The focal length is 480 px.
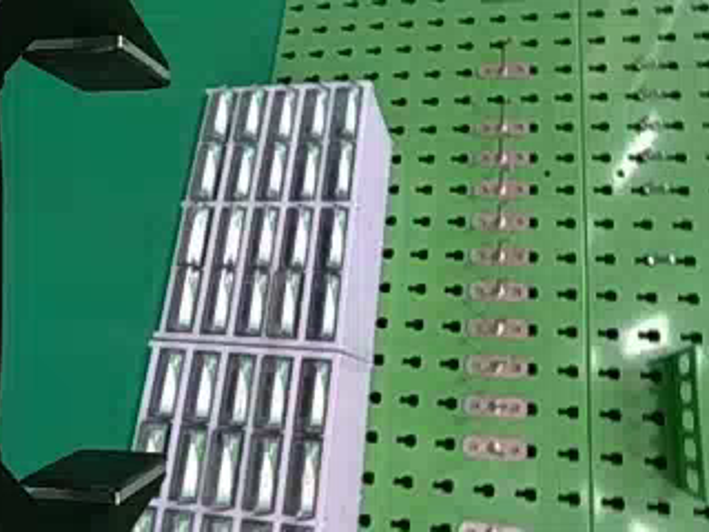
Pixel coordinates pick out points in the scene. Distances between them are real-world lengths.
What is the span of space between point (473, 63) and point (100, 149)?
21.23 inches

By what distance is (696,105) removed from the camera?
2.062ft

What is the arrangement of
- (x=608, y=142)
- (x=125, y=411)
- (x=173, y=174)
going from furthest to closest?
1. (x=608, y=142)
2. (x=173, y=174)
3. (x=125, y=411)

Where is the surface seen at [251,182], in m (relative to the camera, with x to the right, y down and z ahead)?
(-0.122, -0.100, 0.592)

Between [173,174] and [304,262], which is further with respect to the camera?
[173,174]

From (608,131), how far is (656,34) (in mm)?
183

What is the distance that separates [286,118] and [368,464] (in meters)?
0.446

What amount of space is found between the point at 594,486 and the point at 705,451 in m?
0.132

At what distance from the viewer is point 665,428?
1.738 ft

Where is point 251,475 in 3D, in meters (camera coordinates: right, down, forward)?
(-0.103, 0.213, 0.494)

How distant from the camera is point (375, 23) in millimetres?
808

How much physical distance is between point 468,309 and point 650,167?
12.64 inches

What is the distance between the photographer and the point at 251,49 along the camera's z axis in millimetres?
762

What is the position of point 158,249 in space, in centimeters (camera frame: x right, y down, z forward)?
(-22.4, -1.9, 57.6)

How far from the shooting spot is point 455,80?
737 mm

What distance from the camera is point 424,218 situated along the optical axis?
69.0 centimetres

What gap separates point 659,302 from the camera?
1.874 feet

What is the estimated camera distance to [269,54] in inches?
32.06

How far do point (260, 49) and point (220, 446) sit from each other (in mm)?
603

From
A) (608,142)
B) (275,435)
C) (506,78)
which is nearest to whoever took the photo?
(275,435)

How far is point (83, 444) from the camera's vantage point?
0.481m

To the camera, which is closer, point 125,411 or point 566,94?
point 125,411

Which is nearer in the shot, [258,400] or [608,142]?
[258,400]
